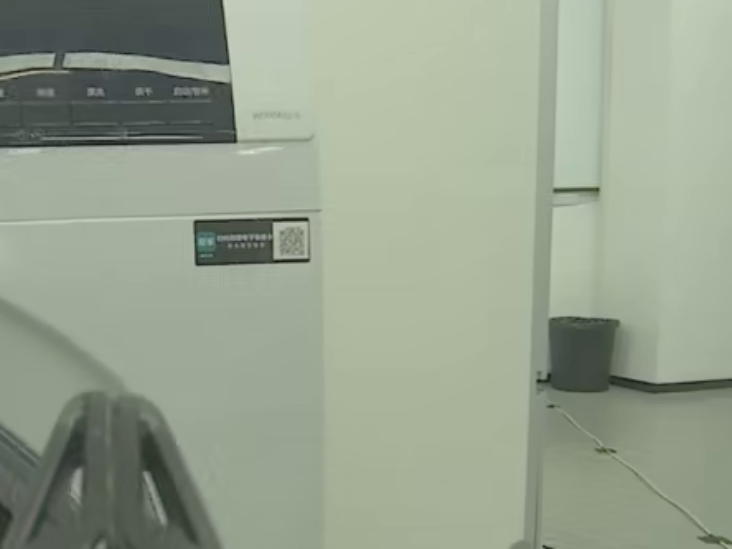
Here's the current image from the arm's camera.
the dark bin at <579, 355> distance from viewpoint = 3538 mm
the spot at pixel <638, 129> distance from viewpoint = 3530 mm
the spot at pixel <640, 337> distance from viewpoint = 3546 mm
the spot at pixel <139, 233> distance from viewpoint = 414 mm
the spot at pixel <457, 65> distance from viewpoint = 1176 mm
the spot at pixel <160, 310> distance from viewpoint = 419 mm
